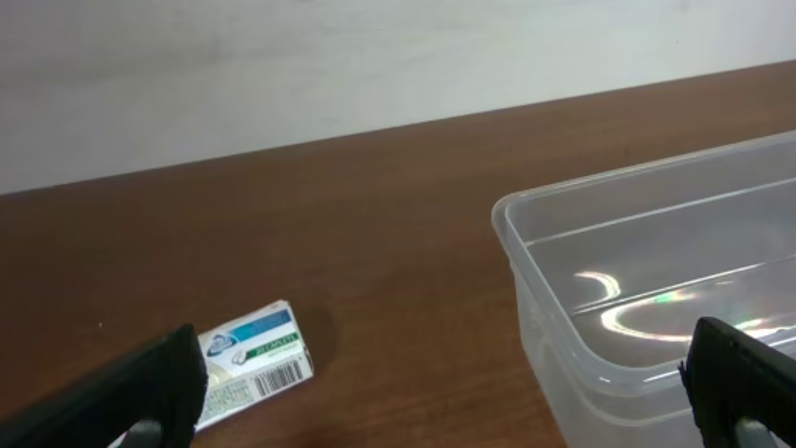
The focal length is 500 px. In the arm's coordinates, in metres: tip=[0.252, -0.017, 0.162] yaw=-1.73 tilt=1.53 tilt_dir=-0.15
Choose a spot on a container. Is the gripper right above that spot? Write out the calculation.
Container: pixel (773, 234)
Spot straight below the gripper: below the picture
Error right in the picture ≈ 0.205 m
Error up in the picture ≈ 0.208 m
Picture right, in the arm's axes = (cos(yaw), sin(yaw)) = (cos(-1.73), sin(-1.73)) = (-0.159, -0.987)
Picture up, in the arm's axes = (-sin(yaw), cos(yaw)) = (0.987, -0.159)
Move = error right × picture right + error up × picture up = 0.205 × (-0.159, -0.987) + 0.208 × (0.987, -0.159) = (0.173, -0.235) m
Goal = tip + move = (0.252, -0.017) + (0.173, -0.235) = (0.425, -0.252) m
Length of the move = √(0.173² + (-0.235)²) = 0.292 m
Lined up (within 0.02 m)? 0.292 ≥ 0.02, so no
